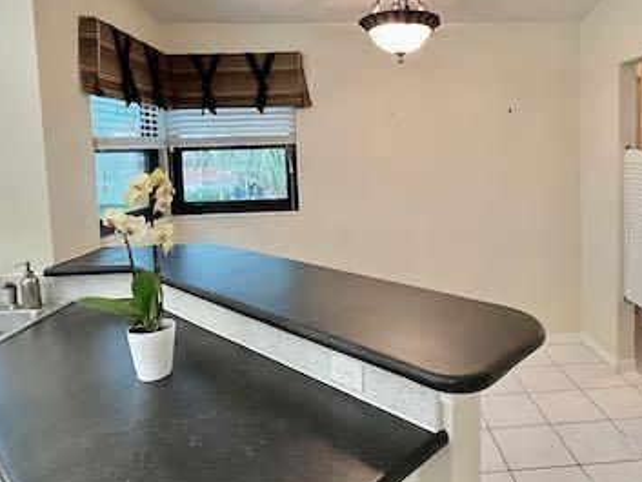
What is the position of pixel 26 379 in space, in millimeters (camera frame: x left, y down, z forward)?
(797, 367, 1586)

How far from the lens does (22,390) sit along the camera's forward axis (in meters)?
1.52

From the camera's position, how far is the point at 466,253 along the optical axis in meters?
3.94

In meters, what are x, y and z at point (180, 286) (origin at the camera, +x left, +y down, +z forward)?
(0.45, 0.14, 1.81)

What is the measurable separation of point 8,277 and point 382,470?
2.07m

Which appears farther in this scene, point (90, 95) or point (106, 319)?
point (90, 95)

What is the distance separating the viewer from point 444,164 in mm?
3820

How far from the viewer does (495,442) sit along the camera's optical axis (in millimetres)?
2753

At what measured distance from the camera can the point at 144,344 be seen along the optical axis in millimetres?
1473

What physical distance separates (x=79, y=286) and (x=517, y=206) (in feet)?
9.81

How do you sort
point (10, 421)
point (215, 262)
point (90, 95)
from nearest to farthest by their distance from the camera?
point (10, 421)
point (215, 262)
point (90, 95)

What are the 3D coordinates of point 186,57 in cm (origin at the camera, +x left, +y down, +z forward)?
(95, -135, 371)

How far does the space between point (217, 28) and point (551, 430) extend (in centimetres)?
346

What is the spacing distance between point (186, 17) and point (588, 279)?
3.59 m

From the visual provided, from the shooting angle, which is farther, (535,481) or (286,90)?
(286,90)

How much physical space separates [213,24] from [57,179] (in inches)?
73.0

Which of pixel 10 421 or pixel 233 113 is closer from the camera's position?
pixel 10 421

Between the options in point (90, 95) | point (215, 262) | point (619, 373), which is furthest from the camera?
point (619, 373)

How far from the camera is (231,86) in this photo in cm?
372

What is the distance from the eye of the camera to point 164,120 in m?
3.88

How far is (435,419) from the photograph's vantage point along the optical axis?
1069mm

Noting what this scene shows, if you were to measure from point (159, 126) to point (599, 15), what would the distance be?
3.30m

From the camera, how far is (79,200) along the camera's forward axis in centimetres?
266
